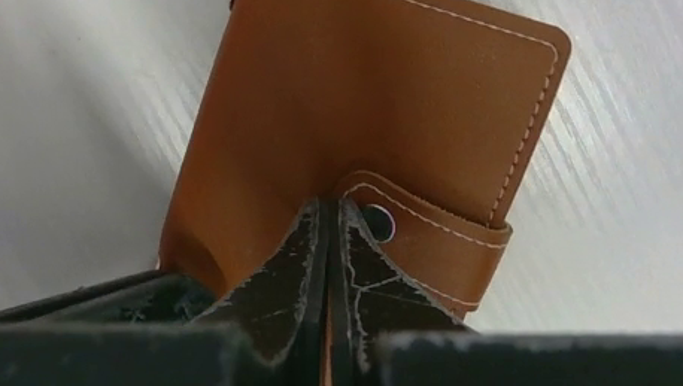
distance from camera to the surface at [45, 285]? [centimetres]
18.1 centimetres.
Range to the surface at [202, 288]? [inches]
6.5 inches.
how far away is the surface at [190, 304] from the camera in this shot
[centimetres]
16.0 centimetres.
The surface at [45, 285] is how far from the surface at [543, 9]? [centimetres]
15.1 centimetres.
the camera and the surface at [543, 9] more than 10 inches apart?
No.
